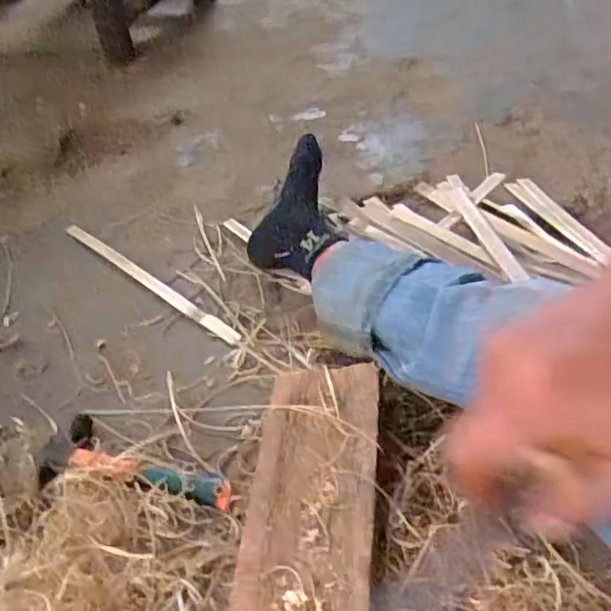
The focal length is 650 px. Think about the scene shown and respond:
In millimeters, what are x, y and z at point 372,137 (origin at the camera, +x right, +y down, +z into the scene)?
(122, -307, 1177)

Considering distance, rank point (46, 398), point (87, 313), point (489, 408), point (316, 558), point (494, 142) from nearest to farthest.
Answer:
point (489, 408), point (316, 558), point (46, 398), point (87, 313), point (494, 142)

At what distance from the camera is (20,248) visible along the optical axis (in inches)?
37.69

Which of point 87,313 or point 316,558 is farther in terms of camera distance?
point 87,313

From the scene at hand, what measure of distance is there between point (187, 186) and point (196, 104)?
28.0 cm

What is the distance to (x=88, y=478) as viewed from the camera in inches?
22.98

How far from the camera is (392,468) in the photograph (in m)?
0.630

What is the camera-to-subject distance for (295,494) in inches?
22.81

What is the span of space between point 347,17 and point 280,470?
4.522 feet

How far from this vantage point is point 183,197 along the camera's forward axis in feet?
3.473

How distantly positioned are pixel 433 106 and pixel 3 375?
0.923 meters

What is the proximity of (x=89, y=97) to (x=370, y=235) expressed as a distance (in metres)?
0.961

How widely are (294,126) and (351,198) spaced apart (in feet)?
1.180

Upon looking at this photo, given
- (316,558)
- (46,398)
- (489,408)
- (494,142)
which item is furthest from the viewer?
(494,142)

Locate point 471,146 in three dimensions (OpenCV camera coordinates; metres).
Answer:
(0.288, -0.276, 1.122)

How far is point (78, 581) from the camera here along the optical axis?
0.522 meters

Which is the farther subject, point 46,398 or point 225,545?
point 46,398

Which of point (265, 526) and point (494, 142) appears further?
point (494, 142)

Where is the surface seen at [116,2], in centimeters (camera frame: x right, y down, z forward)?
(-50.9, -81.7, 174.4)

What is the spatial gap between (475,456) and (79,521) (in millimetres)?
425

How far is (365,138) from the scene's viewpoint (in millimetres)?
1188

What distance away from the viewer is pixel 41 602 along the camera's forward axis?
48.3 cm

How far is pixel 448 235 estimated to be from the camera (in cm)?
86.6
